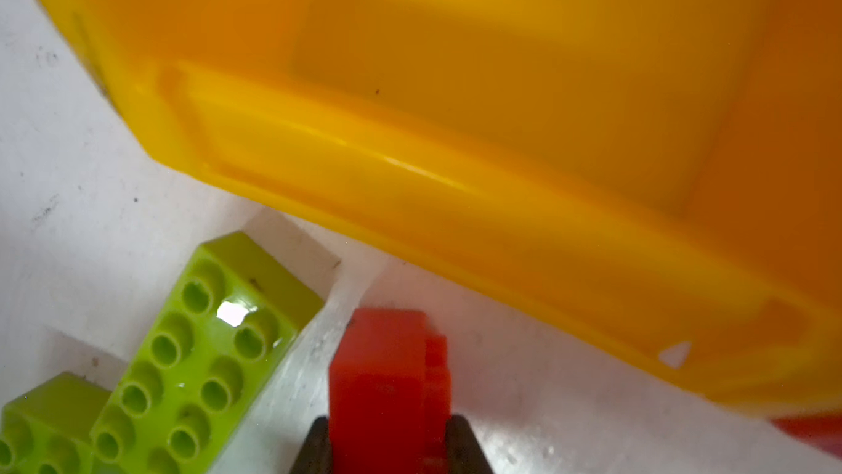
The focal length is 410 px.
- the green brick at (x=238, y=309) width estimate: 3 cm.
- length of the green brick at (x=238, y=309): 7 cm.
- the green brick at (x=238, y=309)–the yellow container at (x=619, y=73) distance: 10 cm.
